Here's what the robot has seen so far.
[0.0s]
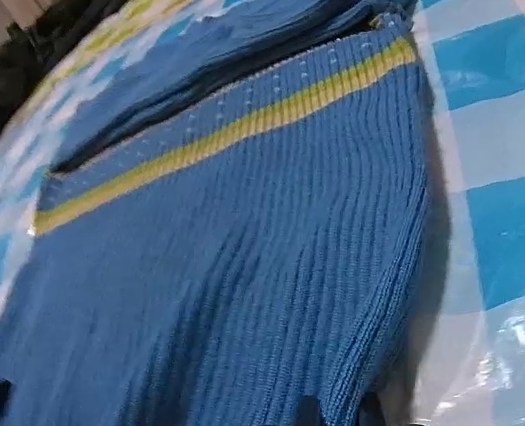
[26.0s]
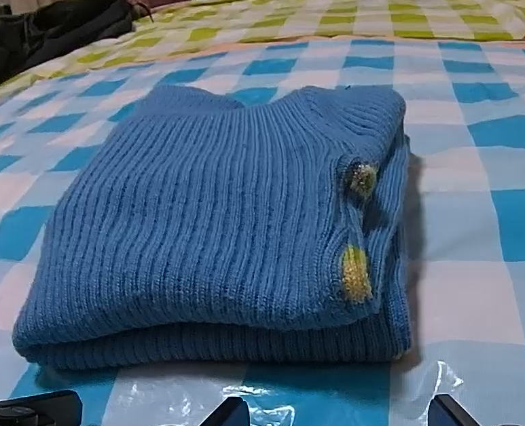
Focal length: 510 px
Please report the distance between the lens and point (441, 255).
22.8 centimeters.
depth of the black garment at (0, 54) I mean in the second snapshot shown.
91.5 centimeters.
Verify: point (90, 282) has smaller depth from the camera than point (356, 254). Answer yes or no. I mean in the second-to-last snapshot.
No.
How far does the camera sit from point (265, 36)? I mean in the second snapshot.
70.9 centimeters.
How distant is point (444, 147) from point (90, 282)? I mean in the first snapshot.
20.7 centimeters.
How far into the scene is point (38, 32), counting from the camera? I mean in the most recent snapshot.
104.1 centimeters.
